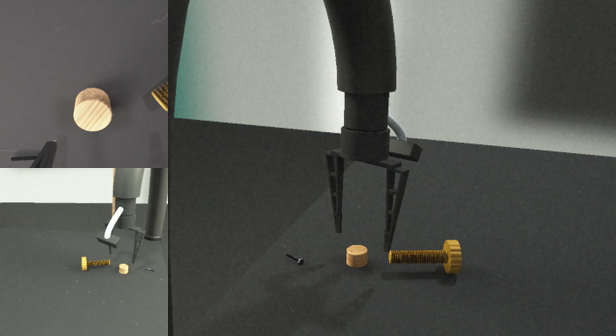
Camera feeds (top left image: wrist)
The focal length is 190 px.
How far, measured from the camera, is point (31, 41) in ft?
0.49

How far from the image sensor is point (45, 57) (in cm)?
15.5

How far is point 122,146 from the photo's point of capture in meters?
0.19

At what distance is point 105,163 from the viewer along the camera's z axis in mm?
200

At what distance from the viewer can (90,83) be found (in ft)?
0.53

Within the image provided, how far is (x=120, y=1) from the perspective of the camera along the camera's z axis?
0.449ft
